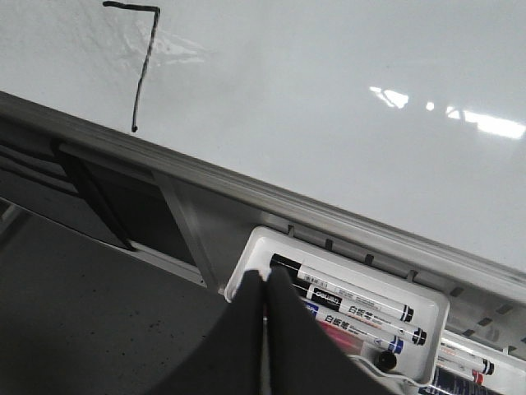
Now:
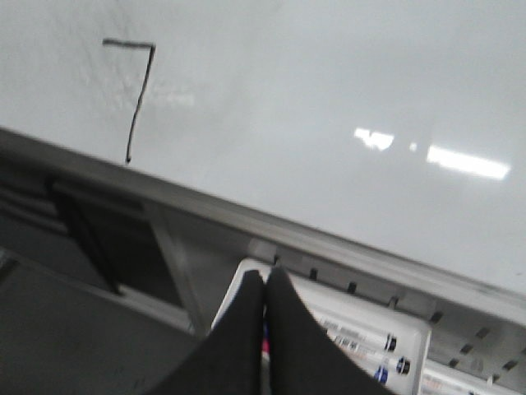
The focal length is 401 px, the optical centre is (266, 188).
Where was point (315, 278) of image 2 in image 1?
[330, 248]
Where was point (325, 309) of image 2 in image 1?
[339, 280]
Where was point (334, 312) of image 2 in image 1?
[348, 282]
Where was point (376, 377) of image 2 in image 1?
[390, 348]
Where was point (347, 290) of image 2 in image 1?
[363, 261]
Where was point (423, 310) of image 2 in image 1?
[443, 284]
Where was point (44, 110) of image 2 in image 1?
[43, 73]
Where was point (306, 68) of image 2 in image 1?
[329, 30]
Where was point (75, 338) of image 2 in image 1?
[92, 288]
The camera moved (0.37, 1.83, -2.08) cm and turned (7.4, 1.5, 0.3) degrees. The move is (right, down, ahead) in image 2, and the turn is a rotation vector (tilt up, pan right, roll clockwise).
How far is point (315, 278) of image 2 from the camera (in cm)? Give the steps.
Same point in image 1: (330, 248)
Lens distortion: small
Corrected for the turn = (330, 248) rotated by (-7.4, -1.5, -0.3) degrees = (321, 302)
Shift in y = 302 - 278 = 24 px
Pixels from centre = 302 - 188 = 114 px
Depth = (focal length · move down - pixels from centre · move ahead) / shift = (401 · 1.83 - 114 · (-2.08)) / 24 = (733.83 - (-237.12)) / 24 = 970.95 / 24 = 40.5 cm
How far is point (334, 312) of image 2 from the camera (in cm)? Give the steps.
Same point in image 1: (348, 282)
Lens distortion: small
Corrected for the turn = (348, 282) rotated by (-7.4, -1.5, -0.3) degrees = (341, 338)
Shift in y = 338 - 312 = 26 px
Pixels from centre = 338 - 188 = 150 px
Depth = (focal length · move down - pixels from centre · move ahead) / shift = (401 · 1.83 - 150 · (-2.08)) / 26 = (733.83 - (-312)) / 26 = 1045.83 / 26 = 40.2 cm
